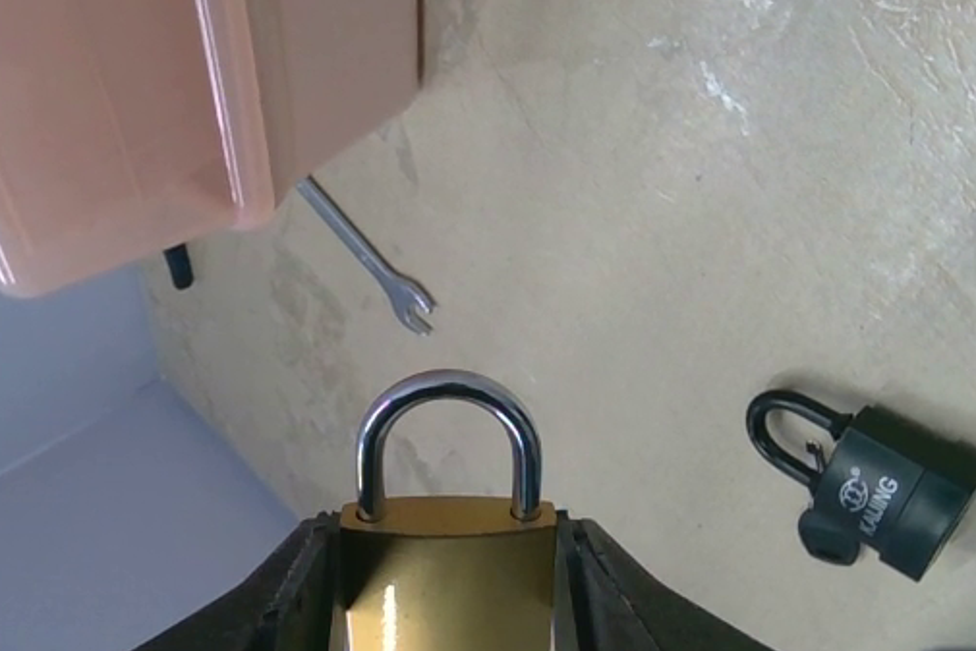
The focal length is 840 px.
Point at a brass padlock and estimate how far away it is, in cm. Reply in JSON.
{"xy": [447, 553], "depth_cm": 13.9}
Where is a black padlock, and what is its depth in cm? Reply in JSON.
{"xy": [897, 480], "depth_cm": 30.2}
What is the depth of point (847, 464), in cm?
31.4
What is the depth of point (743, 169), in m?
0.307
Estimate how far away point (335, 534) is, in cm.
14.2
